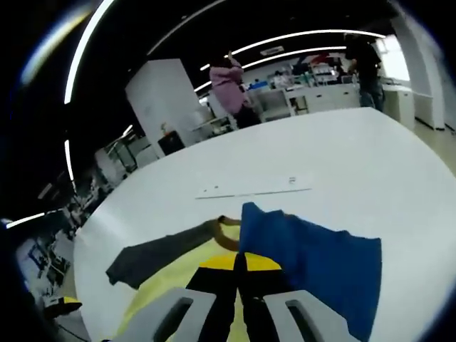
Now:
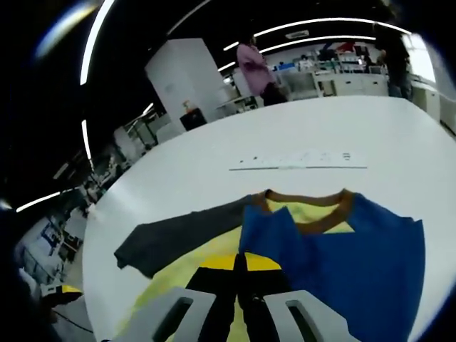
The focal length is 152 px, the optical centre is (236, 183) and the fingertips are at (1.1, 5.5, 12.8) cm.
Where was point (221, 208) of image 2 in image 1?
[189, 231]
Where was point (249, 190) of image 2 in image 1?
[209, 216]
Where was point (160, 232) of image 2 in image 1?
[143, 253]
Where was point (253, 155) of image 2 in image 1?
[216, 184]
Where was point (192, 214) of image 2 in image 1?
[166, 237]
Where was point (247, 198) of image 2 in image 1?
[205, 224]
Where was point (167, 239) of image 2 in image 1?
[148, 258]
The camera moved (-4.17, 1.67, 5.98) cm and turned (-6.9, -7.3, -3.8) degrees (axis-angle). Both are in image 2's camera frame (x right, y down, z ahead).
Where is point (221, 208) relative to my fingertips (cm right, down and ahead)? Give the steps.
In image 1: (189, 231)
Lens distortion: too large to triangulate
Depth: about 25.1 cm
Right of the camera = (x - centre x) * depth / focal length = (221 - 236) * 25.1 / 152 = -2.5 cm
Down from the camera = (y - centre y) * depth / focal length = (208 - 183) * 25.1 / 152 = 4.1 cm
Offset = (right, down, depth) - fingertips = (-2.5, 4.1, 25.1) - (1.1, 5.5, 12.8) = (-3.6, -1.4, 12.3) cm
If I closed now, would that point be between the fingertips? no
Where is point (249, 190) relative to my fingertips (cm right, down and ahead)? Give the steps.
In image 1: (209, 216)
Lens distortion: small
Without the rotation = (209, 216) rotated by (6.9, 7.3, 3.8) degrees = (227, 196)
Shift in x = 227 - 249 = -22 px
Pixels from centre = 227 - 236 = -9 px
Depth = (focal length * move right - pixels from centre * move ahead) / shift = (152 * (-4.17) - (-9) * 5.98) / (-22) = (-633.84 - (-53.82)) / (-22) = -580.02 / (-22) = 26.4 cm
Right of the camera = (x - centre x) * depth / focal length = (249 - 236) * 26.4 / 152 = 2.3 cm
Down from the camera = (y - centre y) * depth / focal length = (190 - 183) * 26.4 / 152 = 1.2 cm
Offset = (right, down, depth) - fingertips = (2.3, 1.2, 26.4) - (1.1, 5.5, 12.8) = (1.2, -4.3, 13.6) cm
If I closed now, would that point be between the fingertips? no
